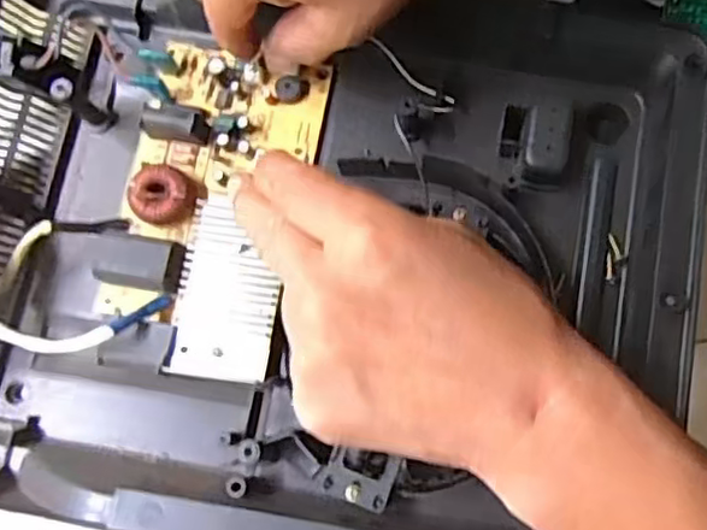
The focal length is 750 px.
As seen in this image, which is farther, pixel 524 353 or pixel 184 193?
pixel 184 193

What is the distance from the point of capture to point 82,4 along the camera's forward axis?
40.9 cm

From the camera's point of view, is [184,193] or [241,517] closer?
[241,517]

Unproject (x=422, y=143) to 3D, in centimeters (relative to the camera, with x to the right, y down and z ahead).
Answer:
(3.5, -6.1, 37.7)

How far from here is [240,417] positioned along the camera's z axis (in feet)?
1.211

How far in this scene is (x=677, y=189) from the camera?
1.107 feet

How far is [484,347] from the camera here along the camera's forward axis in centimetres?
23.9

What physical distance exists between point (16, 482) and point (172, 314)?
99mm

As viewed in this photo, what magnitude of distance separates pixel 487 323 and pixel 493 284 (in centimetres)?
1.5

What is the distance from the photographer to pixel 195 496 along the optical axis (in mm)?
330

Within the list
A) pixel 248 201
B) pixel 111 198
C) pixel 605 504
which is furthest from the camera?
pixel 111 198

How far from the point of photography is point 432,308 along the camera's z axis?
239mm

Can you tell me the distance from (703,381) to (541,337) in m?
0.671

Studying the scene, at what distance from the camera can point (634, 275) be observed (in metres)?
0.338

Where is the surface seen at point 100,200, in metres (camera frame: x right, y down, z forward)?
(-0.131, -0.034, 0.411)

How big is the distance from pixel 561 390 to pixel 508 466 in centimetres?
3.3

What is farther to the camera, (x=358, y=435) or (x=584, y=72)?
(x=584, y=72)

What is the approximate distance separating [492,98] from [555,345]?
170 millimetres

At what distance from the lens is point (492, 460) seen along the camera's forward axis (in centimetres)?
25.1

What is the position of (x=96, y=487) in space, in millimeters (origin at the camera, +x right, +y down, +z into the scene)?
(-109, 96, 340)

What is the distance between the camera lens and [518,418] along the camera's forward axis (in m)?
0.242

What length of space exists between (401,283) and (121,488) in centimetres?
17.2

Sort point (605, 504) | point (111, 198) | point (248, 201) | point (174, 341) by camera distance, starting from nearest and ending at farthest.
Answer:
point (605, 504)
point (248, 201)
point (174, 341)
point (111, 198)
